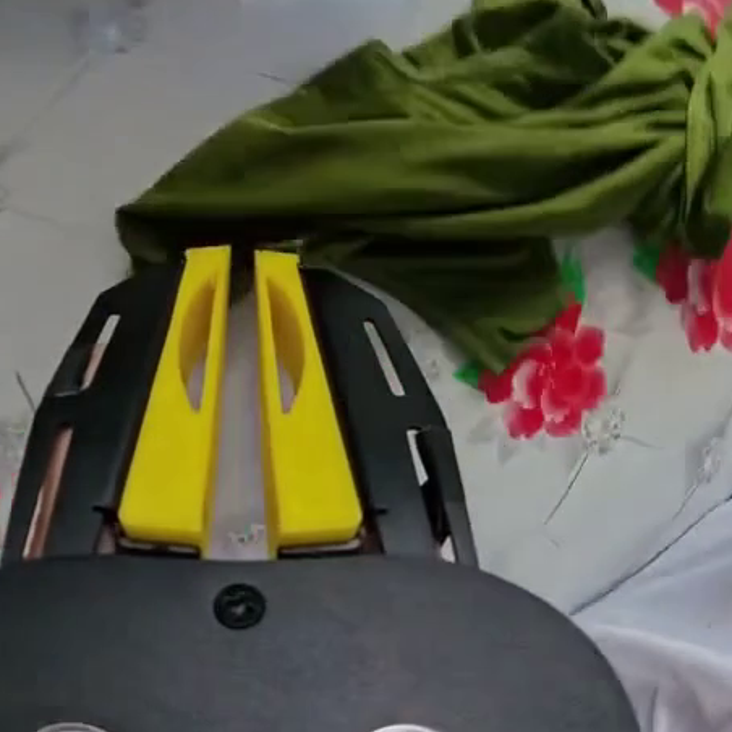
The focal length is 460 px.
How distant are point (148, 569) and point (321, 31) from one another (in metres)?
0.259

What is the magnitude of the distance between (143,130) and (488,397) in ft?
0.753

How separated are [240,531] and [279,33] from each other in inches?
10.48

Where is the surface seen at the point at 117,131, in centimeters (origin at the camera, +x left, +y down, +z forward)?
(12.5, -11.7, 18.7)

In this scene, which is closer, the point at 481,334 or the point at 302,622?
the point at 302,622

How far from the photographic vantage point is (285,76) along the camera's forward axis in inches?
8.04

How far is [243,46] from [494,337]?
20.5 cm

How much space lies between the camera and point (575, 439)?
0.263m

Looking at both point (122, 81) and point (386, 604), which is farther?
point (122, 81)

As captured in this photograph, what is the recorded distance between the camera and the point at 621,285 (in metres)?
0.264

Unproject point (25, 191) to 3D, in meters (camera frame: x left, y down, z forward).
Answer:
(0.174, -0.084, 0.178)

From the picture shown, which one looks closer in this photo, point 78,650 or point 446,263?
point 78,650

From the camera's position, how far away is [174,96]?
0.628 ft

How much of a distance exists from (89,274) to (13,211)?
0.058 meters

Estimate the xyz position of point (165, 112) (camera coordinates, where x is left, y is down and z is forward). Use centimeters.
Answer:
(9.9, -12.8, 19.2)

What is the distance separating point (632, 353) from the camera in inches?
10.61

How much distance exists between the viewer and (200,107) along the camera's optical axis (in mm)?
196

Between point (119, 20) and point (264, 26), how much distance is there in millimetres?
86

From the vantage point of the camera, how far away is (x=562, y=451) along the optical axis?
26.1cm

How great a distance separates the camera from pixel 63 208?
0.185 metres

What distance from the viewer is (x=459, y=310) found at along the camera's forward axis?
23.5cm
